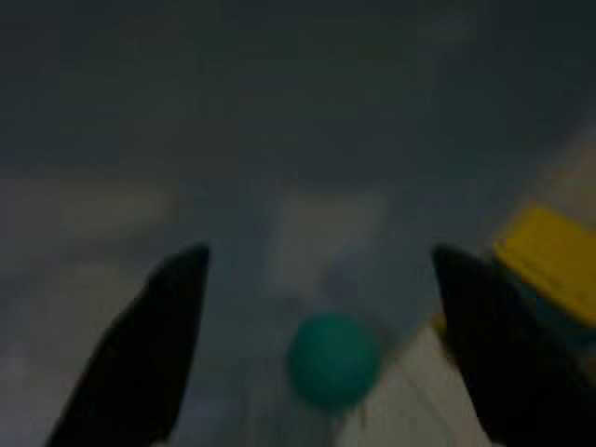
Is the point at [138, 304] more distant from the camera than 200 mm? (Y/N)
N

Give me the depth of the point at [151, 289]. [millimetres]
Relative to the camera, the point at [151, 289] sits at a depth of 85 mm.

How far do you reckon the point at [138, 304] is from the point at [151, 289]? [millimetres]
A straight line from the point at [138, 304] to the point at [151, 289] would be 4 mm long.

